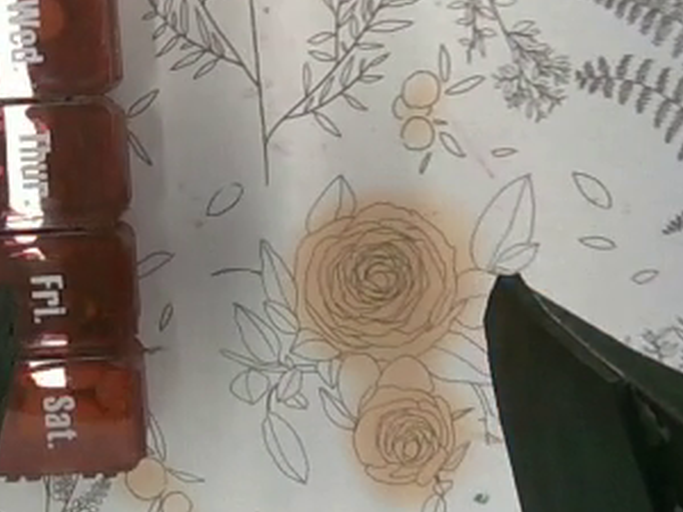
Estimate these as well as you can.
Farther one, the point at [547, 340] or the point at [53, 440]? the point at [53, 440]
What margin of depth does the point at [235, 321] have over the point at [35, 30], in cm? ~4.2 centimeters
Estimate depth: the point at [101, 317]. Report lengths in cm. ~19.6 centimeters
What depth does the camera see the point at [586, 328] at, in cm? ~12.8 centimeters
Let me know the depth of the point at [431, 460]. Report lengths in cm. ~23.6 centimeters
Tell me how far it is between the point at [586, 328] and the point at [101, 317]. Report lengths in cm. ~11.0 centimeters
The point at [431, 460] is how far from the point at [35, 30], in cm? ~14.3 centimeters
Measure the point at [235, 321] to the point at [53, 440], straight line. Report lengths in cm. ~5.2 centimeters
